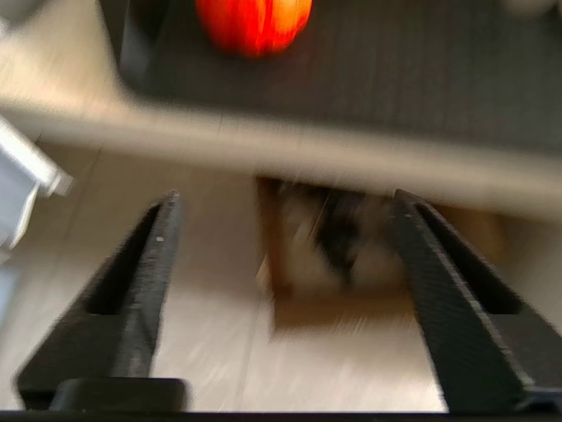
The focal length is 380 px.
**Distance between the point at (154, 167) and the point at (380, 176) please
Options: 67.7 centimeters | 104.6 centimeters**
104.6 centimeters

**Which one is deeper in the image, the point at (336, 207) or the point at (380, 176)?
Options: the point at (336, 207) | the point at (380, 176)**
the point at (336, 207)

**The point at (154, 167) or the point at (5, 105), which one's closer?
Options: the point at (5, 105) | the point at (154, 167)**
the point at (5, 105)

